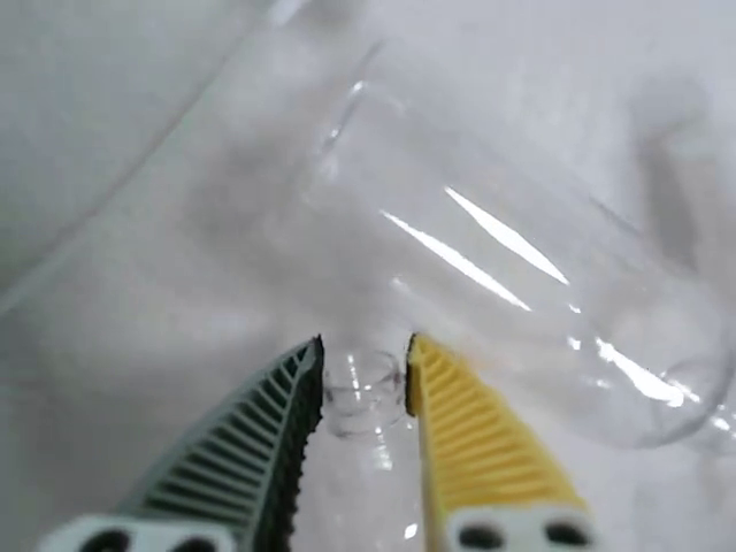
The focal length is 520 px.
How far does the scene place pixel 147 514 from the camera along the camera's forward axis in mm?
79

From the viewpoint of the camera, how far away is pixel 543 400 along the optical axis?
0.141 m

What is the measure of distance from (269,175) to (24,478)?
0.399 ft

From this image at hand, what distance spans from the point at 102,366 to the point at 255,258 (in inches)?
2.14

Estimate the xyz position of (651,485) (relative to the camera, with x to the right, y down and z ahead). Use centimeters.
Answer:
(8.2, 6.0, 15.0)

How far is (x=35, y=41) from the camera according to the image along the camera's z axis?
0.378 ft

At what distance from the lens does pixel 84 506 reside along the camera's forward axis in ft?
0.522

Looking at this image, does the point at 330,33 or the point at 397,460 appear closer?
the point at 330,33

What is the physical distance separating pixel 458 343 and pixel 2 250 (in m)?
0.119

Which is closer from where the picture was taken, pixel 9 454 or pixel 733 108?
pixel 733 108

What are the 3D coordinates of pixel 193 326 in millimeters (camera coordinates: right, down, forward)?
(-46, 12, 137)

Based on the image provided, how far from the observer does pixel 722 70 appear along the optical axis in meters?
0.113

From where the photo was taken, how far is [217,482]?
0.088m

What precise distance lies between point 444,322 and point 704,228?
2.56 inches

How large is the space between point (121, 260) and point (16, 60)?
0.050 metres

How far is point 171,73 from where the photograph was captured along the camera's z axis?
0.381 feet

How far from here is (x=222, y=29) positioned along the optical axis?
11.3cm

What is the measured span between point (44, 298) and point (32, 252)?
0.041 ft

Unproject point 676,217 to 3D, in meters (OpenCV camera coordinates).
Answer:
(0.073, -0.014, 0.123)

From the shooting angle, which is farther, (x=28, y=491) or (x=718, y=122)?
(x=28, y=491)

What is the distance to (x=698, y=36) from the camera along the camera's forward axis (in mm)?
111
